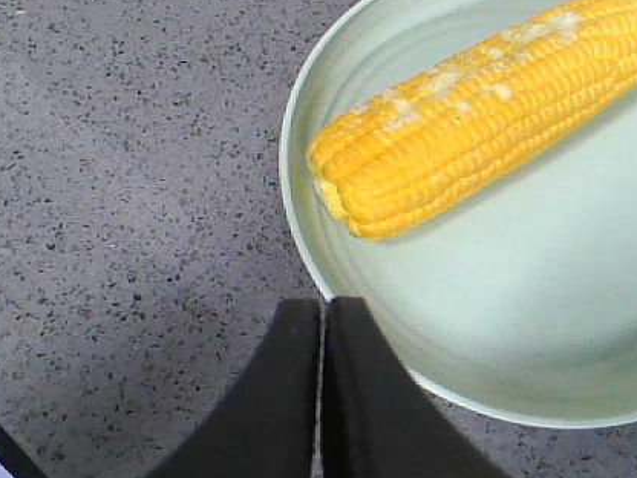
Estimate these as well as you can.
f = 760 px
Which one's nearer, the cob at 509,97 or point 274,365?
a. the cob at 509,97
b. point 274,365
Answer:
b. point 274,365
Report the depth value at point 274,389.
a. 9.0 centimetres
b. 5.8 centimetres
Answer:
a. 9.0 centimetres
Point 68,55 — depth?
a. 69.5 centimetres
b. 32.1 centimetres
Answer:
b. 32.1 centimetres
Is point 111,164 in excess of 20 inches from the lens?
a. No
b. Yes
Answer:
a. No
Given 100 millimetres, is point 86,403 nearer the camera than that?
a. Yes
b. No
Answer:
b. No
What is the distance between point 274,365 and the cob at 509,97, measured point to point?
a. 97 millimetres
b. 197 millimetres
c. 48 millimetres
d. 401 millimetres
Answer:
b. 197 millimetres
